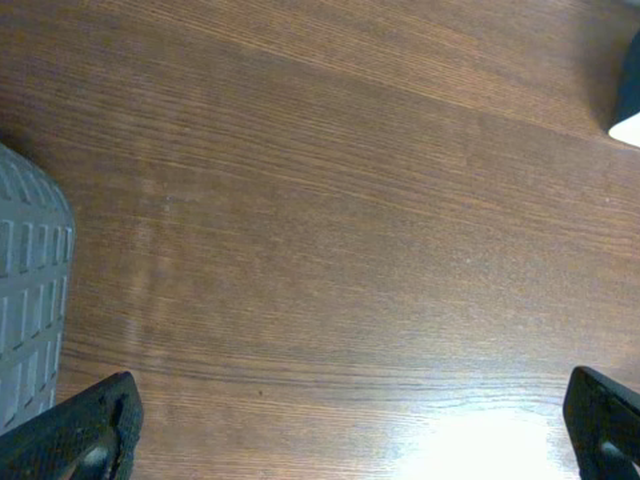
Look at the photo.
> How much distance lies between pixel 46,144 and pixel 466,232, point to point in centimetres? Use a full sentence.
The vector from pixel 46,144 to pixel 466,232 has a length of 35 centimeters.
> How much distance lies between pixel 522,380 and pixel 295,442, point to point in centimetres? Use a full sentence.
The vector from pixel 522,380 to pixel 295,442 has a length of 22 centimeters.
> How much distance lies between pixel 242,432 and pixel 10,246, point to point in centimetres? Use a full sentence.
The vector from pixel 242,432 to pixel 10,246 has a length of 23 centimeters.
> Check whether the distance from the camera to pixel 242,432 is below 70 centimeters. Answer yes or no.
Yes.
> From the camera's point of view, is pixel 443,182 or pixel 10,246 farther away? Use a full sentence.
From the camera's viewpoint, the farther of pixel 10,246 and pixel 443,182 is pixel 443,182.
